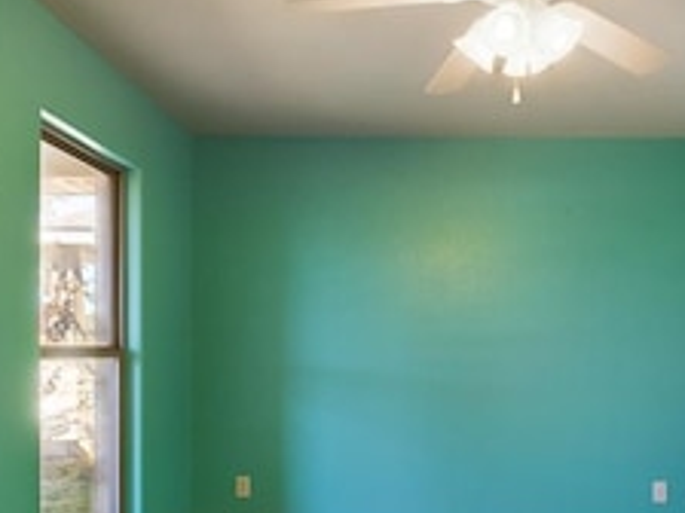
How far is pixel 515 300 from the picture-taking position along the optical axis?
4.29 meters

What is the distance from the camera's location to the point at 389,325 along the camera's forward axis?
4.35 meters

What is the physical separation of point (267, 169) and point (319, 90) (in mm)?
990

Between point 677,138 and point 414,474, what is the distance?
2436 millimetres

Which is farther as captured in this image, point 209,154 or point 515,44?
point 209,154

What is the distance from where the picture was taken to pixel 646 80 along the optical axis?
132 inches

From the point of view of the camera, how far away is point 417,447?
4.27m

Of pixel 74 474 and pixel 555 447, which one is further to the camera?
pixel 555 447

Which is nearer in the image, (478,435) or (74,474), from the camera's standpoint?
(74,474)

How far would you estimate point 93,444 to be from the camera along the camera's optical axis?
352cm

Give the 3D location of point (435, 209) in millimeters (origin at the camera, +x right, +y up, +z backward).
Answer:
(561, 261, -4374)

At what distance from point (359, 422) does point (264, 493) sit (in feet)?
2.19

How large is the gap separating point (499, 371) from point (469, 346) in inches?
8.8

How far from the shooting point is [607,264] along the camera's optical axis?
13.9ft

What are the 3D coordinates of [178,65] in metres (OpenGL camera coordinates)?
(-0.66, 0.79, -3.38)

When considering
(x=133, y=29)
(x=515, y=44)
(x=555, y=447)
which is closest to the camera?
(x=515, y=44)

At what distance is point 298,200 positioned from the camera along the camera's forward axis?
4.47 meters

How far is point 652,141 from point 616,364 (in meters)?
1.30

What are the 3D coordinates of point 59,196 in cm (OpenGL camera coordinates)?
(-111, 23, -323)

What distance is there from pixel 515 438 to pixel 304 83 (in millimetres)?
2249

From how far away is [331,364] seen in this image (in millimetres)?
4364

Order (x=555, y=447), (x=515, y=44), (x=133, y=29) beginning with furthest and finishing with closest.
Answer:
(x=555, y=447) → (x=133, y=29) → (x=515, y=44)

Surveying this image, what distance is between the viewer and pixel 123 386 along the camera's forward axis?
3706 mm
